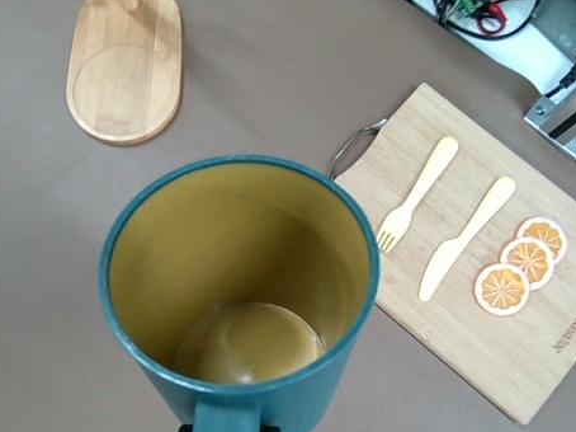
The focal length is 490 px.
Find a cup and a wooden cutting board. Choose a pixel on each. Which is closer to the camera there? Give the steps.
Cup: pixel (239, 266), depth: about 19.0 cm
Wooden cutting board: pixel (515, 357), depth: about 53.0 cm
Depths: 19.0 < 53.0
Closer to the camera: cup
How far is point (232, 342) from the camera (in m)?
0.21
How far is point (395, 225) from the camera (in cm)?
54.6
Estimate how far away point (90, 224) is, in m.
0.57
